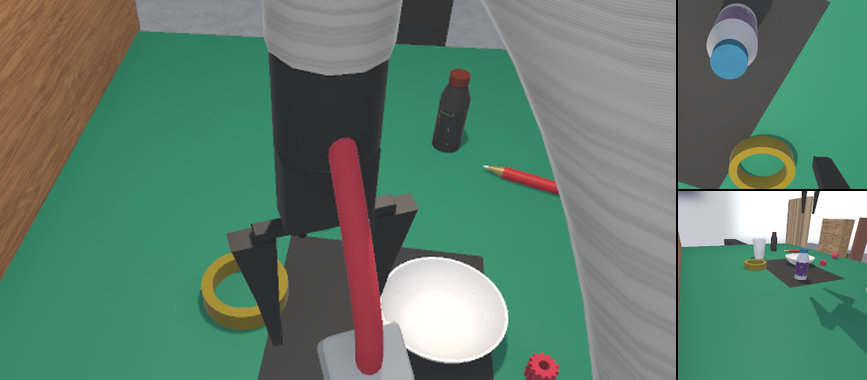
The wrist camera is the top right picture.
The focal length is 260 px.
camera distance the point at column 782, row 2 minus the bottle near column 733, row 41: 9 centimetres
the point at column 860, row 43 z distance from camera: 32 centimetres
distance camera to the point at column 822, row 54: 32 centimetres
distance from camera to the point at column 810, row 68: 33 centimetres
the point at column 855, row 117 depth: 37 centimetres
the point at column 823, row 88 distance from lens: 35 centimetres
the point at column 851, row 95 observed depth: 35 centimetres
